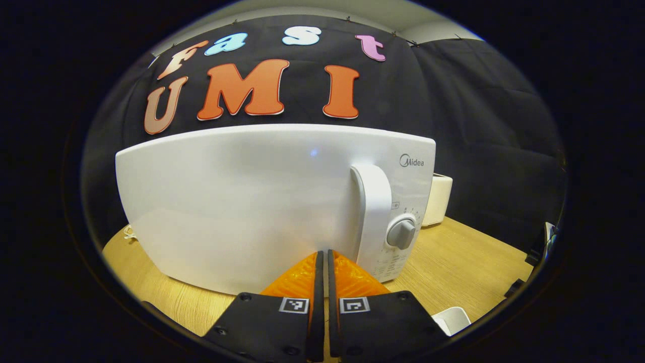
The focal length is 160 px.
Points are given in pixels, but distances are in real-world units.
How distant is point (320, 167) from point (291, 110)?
526mm

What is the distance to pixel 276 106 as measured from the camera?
526 mm

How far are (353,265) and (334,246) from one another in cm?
3.5

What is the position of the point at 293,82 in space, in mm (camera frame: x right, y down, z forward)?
(-111, -452, 512)

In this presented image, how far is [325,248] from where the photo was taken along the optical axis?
144 mm

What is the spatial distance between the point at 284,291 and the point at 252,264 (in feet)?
0.274

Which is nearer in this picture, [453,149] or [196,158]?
[196,158]

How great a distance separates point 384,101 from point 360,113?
0.481 ft

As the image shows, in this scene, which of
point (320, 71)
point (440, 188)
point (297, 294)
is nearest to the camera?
point (297, 294)

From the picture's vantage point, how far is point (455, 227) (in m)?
0.365

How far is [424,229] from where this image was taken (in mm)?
385

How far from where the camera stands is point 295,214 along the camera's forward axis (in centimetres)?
13.2

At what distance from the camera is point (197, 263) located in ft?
0.424

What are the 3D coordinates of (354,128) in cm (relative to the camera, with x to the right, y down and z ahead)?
(2.7, -5.2, 12.5)

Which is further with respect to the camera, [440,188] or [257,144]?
[440,188]

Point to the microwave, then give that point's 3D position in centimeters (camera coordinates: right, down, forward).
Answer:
[261, 202], at (-4.9, 1.7, 12.4)

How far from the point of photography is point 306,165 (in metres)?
0.124

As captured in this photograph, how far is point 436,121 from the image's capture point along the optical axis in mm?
589
